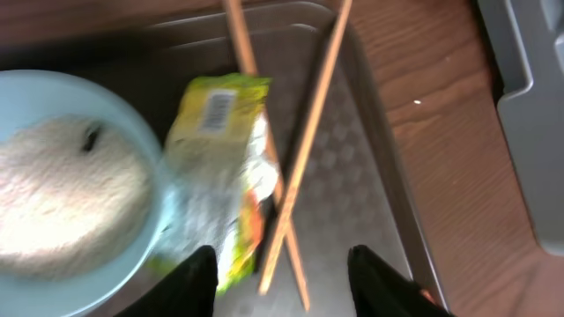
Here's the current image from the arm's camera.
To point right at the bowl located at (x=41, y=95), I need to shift 5 in left and 1 in up.
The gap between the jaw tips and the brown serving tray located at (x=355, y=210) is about 6 in.
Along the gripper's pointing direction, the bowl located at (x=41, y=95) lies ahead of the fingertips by 3 in.
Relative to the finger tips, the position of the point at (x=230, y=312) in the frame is lower.
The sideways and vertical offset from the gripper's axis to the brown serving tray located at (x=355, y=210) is 2 in right and 3 in down.
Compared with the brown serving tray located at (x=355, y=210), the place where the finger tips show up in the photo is lower.
